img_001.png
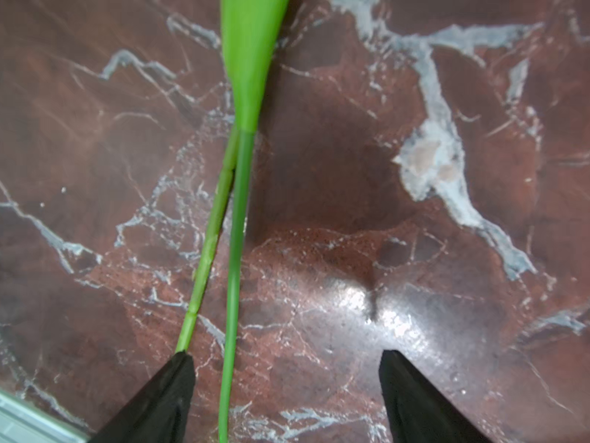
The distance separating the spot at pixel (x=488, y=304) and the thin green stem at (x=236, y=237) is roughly 104 mm.
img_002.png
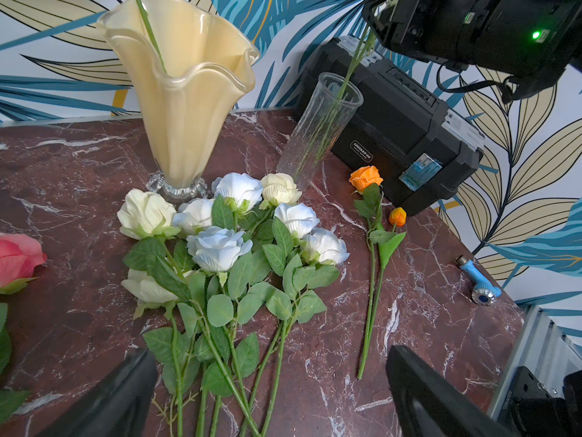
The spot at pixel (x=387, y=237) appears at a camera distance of 529 mm.
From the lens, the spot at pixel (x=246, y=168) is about 493 mm away.
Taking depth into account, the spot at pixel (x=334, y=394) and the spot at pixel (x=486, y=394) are 302 mm apart.
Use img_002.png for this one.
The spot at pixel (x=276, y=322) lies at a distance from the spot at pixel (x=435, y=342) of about 305 mm.
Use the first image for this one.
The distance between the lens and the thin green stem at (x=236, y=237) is 101 mm.
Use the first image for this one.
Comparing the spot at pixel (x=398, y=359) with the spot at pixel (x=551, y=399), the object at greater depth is the spot at pixel (x=551, y=399).
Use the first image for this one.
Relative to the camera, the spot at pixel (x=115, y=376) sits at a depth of 142 mm.
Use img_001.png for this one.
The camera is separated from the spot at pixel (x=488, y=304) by 102 mm.
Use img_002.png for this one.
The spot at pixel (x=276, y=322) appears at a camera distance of 356 mm.
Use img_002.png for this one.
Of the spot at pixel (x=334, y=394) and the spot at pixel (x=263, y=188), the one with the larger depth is the spot at pixel (x=263, y=188).
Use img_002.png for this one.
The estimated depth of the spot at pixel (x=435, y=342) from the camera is 462 mm.
